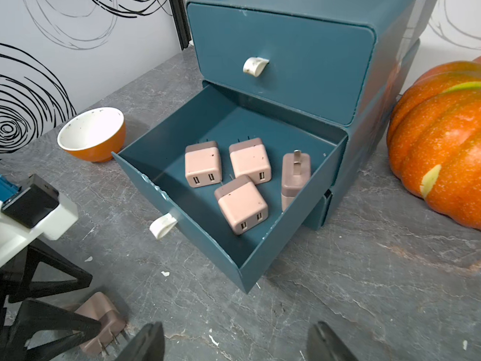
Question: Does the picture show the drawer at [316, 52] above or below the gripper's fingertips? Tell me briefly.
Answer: The drawer at [316, 52] appears above the gripper's fingertips in the picture.

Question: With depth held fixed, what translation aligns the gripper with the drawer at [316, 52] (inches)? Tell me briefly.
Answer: 2.4 in to the right and 3.7 in up.

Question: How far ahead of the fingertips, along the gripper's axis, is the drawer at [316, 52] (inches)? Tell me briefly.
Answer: Around 6.0 in to go.

